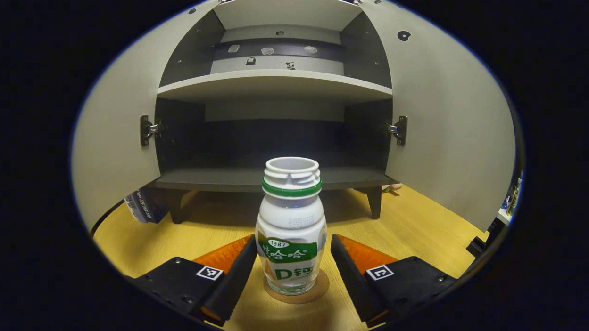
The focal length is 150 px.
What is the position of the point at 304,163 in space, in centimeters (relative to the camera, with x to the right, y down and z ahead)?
(0.8, -0.2, 11.7)

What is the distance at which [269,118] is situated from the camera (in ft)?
1.56

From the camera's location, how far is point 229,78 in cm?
18.2

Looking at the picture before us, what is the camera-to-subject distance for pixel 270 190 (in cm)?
9.8

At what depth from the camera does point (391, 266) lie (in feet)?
0.20

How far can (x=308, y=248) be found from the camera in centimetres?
9.8

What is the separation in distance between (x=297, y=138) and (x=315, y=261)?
452 millimetres

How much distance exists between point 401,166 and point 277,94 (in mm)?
337

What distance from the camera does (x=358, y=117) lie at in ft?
1.29

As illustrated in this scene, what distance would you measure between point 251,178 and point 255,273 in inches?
7.06

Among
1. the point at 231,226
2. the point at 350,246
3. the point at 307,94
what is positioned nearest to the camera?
the point at 350,246

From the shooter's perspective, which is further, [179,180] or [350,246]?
[179,180]

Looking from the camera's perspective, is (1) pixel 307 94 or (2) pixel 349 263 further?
(1) pixel 307 94

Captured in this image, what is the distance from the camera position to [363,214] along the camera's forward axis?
323 millimetres

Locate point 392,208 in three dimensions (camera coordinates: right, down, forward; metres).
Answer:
(0.268, 0.135, 0.336)

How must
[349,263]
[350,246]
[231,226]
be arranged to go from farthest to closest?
[231,226]
[350,246]
[349,263]

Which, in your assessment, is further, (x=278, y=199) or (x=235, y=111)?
(x=235, y=111)

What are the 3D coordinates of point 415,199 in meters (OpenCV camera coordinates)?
(0.401, 0.127, 0.369)

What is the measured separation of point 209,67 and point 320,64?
1.336ft

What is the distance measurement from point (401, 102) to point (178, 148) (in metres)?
0.50

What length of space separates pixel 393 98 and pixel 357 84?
0.293ft

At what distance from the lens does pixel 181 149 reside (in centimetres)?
30.8

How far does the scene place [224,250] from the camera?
0.10 meters
